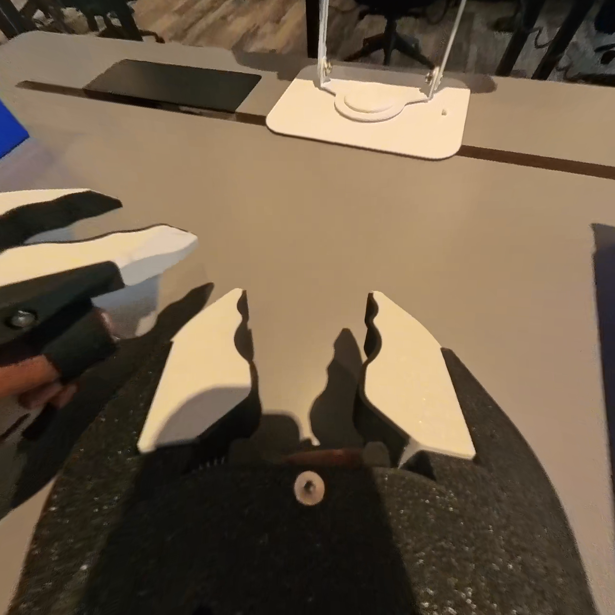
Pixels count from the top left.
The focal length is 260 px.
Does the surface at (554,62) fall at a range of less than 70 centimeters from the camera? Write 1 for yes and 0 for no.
0
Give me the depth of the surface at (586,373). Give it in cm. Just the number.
17
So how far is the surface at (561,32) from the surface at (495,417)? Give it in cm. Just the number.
200
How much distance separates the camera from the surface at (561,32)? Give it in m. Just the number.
1.16
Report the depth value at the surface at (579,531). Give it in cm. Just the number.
14
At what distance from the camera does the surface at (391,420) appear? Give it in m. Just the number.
0.06
